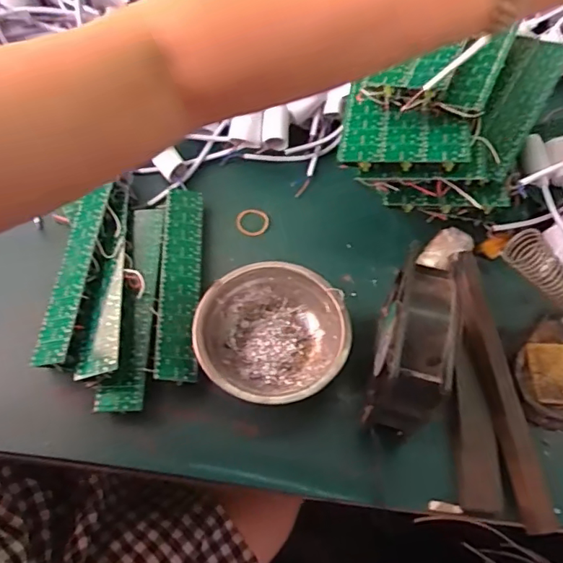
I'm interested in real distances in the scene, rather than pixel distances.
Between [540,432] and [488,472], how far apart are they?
6.8 centimetres

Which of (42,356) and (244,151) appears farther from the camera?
(244,151)

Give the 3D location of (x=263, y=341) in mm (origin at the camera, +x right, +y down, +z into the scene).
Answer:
(-16, 55, 468)

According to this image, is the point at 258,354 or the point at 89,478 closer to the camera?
the point at 258,354

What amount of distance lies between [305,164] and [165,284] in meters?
0.21

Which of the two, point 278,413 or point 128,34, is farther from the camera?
point 278,413

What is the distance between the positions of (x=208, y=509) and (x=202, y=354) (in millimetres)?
248

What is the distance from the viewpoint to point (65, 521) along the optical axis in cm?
55.2

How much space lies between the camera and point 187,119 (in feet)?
0.99

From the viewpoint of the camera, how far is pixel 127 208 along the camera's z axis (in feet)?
1.68

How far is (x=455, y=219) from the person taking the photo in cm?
54.6

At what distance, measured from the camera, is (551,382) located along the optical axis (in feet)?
1.48

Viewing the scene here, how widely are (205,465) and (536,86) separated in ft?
1.54

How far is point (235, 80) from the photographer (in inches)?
11.36

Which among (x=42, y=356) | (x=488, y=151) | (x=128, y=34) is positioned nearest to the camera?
(x=128, y=34)

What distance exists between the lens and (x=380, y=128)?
474 mm

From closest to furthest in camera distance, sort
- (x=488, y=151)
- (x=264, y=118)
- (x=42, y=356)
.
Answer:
(x=42, y=356) < (x=488, y=151) < (x=264, y=118)

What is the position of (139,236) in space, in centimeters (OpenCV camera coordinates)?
(-13.9, -4.4, 50.5)

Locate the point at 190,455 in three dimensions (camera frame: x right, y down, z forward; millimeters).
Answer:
(-73, 140, 416)

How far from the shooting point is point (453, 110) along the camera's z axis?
450 millimetres

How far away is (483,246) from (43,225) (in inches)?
17.58

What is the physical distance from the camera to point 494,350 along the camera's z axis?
0.45 meters

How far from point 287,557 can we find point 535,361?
2.435 feet
